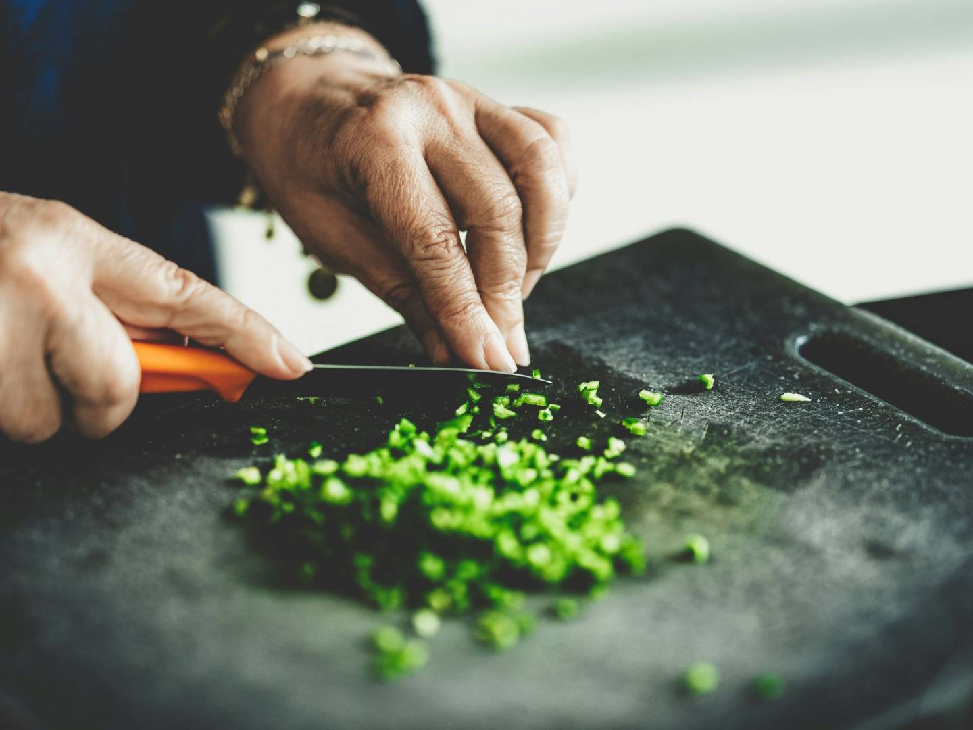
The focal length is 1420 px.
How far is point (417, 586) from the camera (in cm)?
41.4
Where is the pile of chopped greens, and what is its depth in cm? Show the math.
Position in the image: (463, 522)
Edge pixels: (234, 510), (705, 537)
Span in pixels = √((705 − 234)² + (537 − 510)²) = 472 px
Actual span ≈ 14.0 cm
Distance from the camera = focal length × actual span / span in pixels = 1420 × 14.0 / 472 = 42.1 cm
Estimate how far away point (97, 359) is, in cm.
44.5
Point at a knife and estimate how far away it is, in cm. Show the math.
Position in the image: (316, 382)
Edge pixels: (144, 371), (550, 382)
Span in pixels = √((550 − 144)² + (382 − 371)²) = 406 px
Actual span ≈ 13.7 cm
Distance from the camera = focal length × actual span / span in pixels = 1420 × 13.7 / 406 = 47.9 cm
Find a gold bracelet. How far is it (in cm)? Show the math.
Position in the image: (278, 59)
Edge pixels: (223, 101), (359, 39)
Span in pixels = √((359 − 223)² + (101 − 39)²) = 149 px
Actual span ≈ 6.1 cm
Distance from the camera = focal length × actual span / span in pixels = 1420 × 6.1 / 149 = 58.1 cm
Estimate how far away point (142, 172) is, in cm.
64.0
